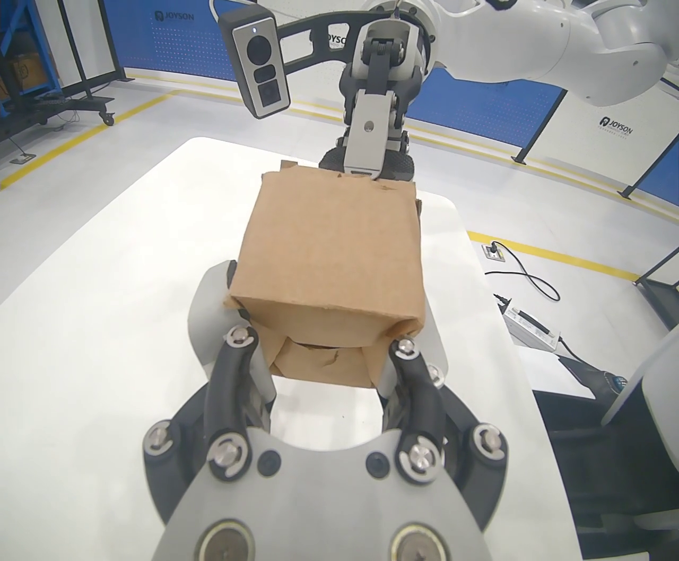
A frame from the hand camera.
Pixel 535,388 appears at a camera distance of 55.9 cm.
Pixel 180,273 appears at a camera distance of 30.2 cm.
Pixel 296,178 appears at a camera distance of 12.3 cm.
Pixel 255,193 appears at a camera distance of 43.8 cm.
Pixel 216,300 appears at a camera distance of 9.7 cm.
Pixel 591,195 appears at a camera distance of 241.3 cm.
